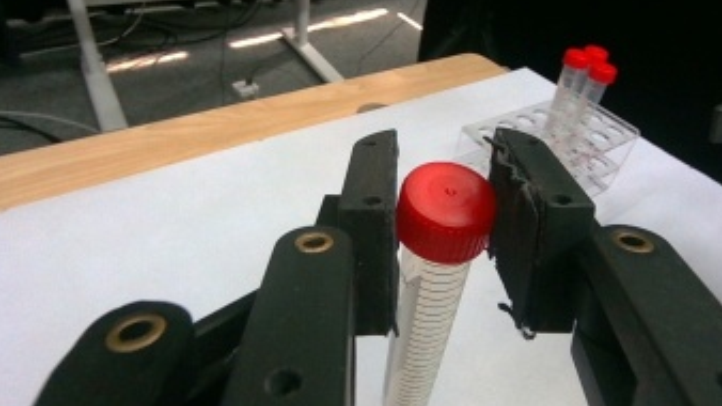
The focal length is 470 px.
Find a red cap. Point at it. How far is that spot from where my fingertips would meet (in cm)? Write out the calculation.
Where the fingertips would meet: pixel (441, 185), depth ≈ 11.4 cm
Red cap: pixel (447, 201), depth ≈ 9.2 cm
Ahead = object depth - fingertip depth = 9.2 - 11.4 = -2.2 cm
Right of the fingertips ≈ -0.1 cm
Down from the fingertips ≈ 0.2 cm
Distance = sqrt(ahead^2 + right^2 + down^2) = sqrt((-2.2)^2 + (-0.1)^2 + 0.2^2) = 2.2 cm
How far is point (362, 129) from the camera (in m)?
0.489
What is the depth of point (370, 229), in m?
0.074
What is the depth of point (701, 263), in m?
0.406
